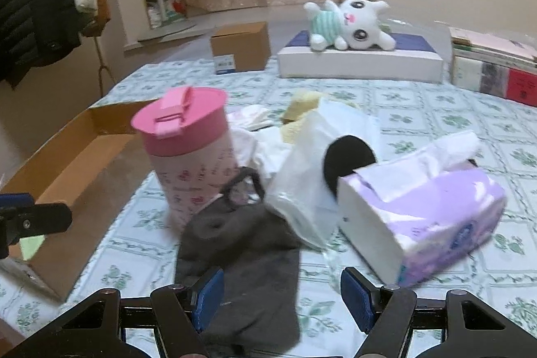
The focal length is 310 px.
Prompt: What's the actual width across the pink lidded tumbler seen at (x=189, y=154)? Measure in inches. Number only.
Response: 3.1

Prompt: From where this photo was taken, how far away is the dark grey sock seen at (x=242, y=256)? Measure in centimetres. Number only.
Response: 27.6

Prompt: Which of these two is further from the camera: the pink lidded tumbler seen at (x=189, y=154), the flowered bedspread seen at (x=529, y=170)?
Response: flowered bedspread

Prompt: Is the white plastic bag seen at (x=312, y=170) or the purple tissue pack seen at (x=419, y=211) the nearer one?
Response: purple tissue pack

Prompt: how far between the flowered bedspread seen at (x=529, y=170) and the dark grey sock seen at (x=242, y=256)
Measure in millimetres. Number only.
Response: 406

